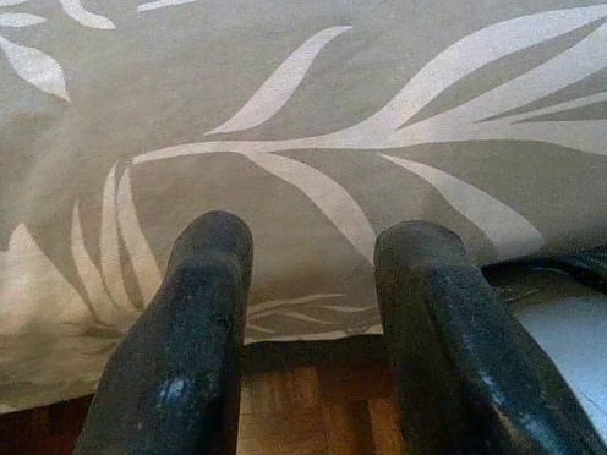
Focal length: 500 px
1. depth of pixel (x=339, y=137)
Around 0.165 meters.
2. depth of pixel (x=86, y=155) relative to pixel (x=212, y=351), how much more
Around 0.110 meters.
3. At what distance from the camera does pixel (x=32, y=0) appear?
Around 0.180 meters.
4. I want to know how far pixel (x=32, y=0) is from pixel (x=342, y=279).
Around 0.158 meters.
